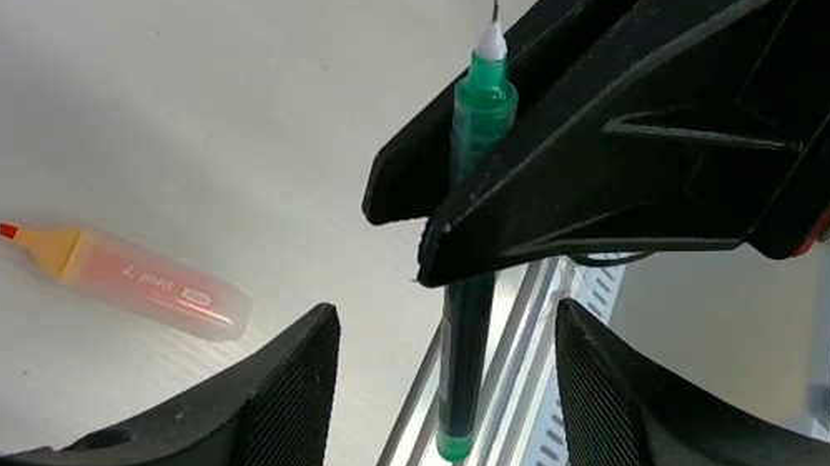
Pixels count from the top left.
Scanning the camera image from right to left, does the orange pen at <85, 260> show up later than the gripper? Yes
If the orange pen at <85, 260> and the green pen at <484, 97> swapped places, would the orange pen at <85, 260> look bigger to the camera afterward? Yes
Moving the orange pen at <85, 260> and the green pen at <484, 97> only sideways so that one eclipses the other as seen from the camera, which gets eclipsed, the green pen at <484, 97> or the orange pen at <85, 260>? The orange pen
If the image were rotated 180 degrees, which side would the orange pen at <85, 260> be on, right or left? Right
